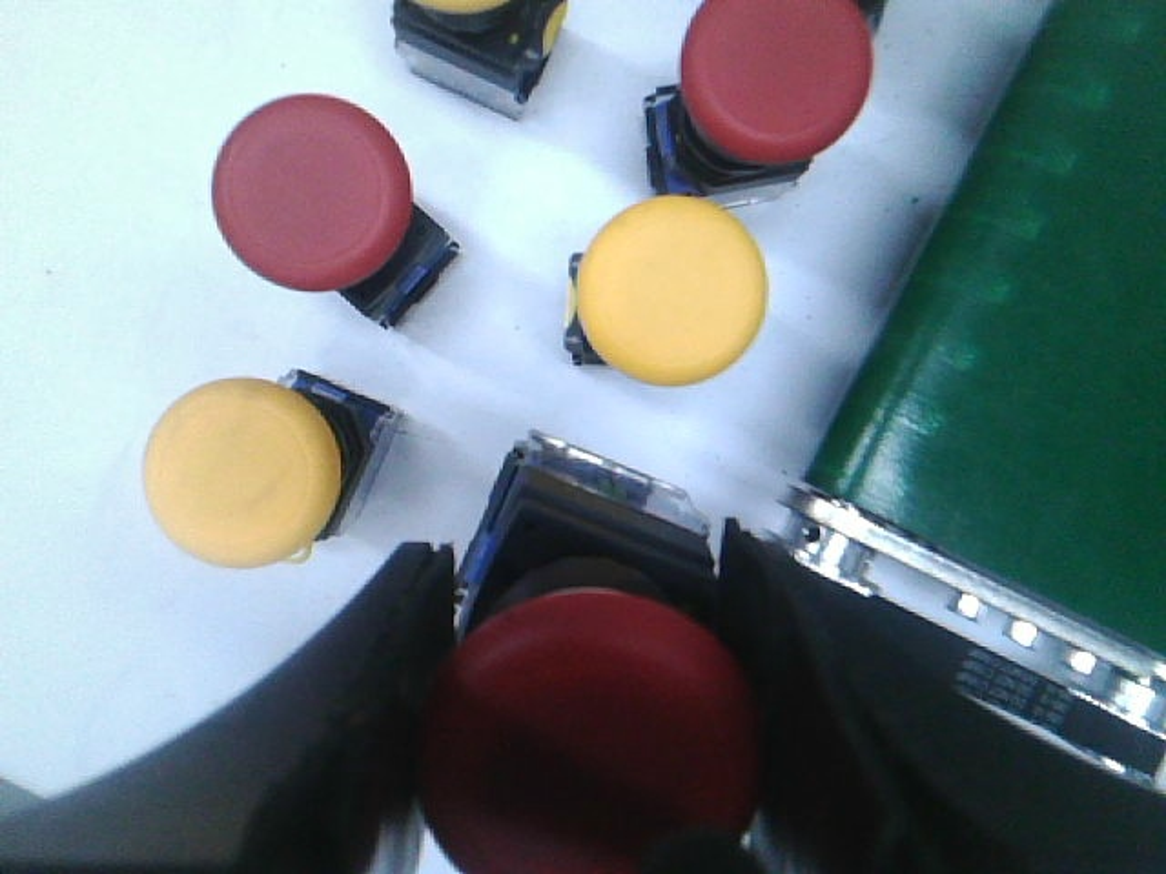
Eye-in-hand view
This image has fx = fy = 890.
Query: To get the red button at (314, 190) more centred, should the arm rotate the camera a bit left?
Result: yes
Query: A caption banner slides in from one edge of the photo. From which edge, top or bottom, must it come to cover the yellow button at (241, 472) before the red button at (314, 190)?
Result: bottom
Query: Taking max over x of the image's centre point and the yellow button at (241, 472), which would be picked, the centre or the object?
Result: the centre
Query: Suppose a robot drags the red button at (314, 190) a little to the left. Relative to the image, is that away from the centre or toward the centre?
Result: away from the centre
